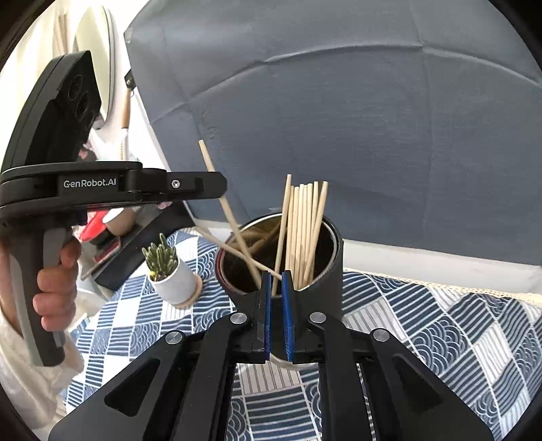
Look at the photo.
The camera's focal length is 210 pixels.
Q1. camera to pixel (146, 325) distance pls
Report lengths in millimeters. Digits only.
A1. 314

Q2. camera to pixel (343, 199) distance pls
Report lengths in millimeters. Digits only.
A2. 315

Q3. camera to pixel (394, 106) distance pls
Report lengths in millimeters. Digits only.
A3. 187

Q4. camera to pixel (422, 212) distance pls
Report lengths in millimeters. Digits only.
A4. 251

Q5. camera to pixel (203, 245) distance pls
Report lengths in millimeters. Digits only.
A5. 462

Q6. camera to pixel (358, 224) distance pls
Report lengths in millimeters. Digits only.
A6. 330

